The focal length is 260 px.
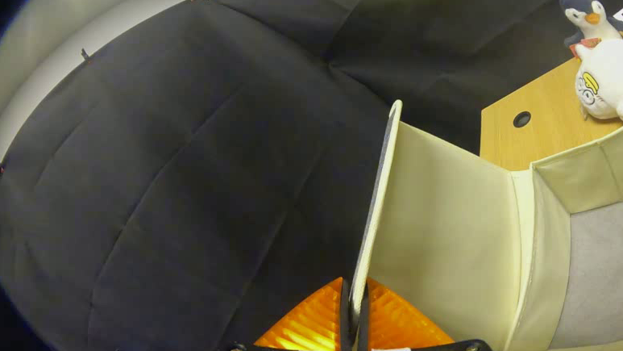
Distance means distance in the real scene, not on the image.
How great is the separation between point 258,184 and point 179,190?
20.1 centimetres

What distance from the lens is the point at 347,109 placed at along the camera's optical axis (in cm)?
83.1

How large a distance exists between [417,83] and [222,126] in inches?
24.81

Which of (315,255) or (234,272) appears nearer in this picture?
(234,272)

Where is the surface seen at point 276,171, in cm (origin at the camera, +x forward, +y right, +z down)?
(69.2, -9.2, -1.2)

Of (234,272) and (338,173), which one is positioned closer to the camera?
(234,272)

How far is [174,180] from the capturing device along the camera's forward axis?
58.0 cm

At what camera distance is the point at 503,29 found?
470mm

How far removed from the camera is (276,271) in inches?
23.94

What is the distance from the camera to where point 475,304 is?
0.555ft

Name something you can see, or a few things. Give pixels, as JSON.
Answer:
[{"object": "plush penguin", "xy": [587, 13]}, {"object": "lid", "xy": [445, 231]}, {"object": "round white plush", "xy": [616, 81]}]

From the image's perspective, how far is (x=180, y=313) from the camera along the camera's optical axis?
479 millimetres

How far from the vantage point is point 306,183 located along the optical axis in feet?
2.35

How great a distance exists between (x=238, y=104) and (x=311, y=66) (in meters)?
0.30

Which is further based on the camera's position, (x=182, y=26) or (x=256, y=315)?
(x=182, y=26)

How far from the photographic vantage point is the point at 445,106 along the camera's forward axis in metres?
0.80

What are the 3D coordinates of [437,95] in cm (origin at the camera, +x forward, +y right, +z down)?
(78.1, 41.4, -31.3)

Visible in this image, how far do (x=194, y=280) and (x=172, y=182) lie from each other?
0.26 m
